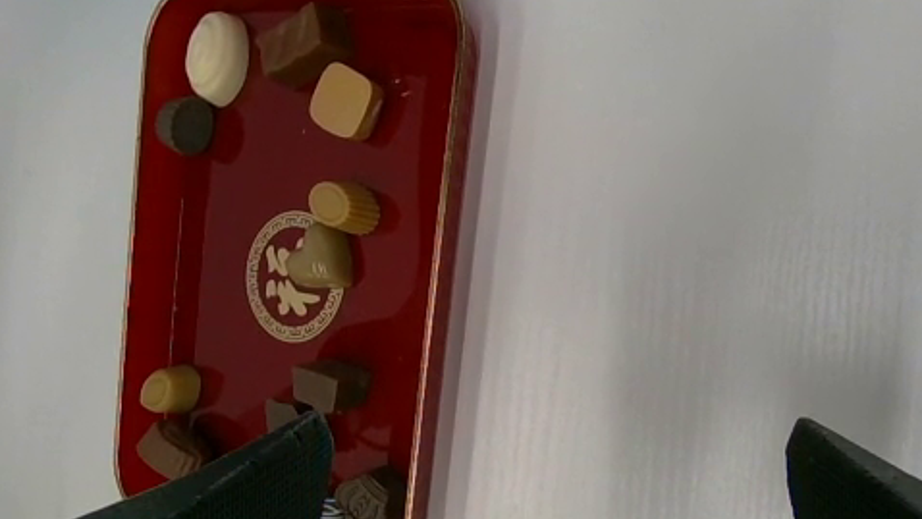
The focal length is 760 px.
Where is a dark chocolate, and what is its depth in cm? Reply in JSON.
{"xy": [188, 118], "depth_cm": 32.4}
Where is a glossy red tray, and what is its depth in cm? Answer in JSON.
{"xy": [216, 215], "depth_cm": 33.6}
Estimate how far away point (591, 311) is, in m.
0.26
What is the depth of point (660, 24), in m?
0.25
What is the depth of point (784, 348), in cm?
23.5
